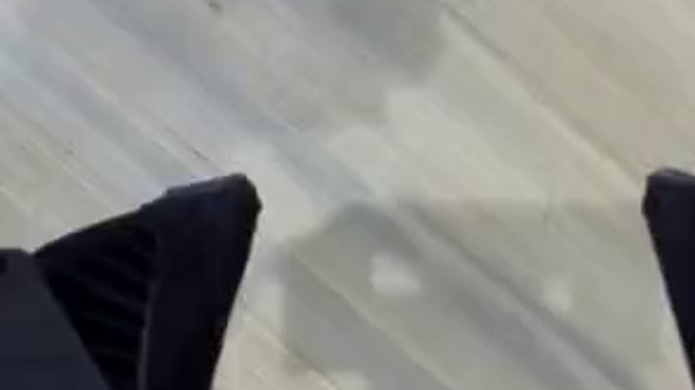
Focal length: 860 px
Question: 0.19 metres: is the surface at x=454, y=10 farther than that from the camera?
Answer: yep

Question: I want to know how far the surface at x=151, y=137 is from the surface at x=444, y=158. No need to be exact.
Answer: 0.15 metres

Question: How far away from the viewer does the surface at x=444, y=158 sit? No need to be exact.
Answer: 0.44 metres

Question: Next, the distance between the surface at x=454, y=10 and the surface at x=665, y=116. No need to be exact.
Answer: 0.13 metres

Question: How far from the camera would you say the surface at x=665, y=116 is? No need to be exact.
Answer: 0.44 metres

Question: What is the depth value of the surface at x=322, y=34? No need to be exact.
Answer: 0.44 metres

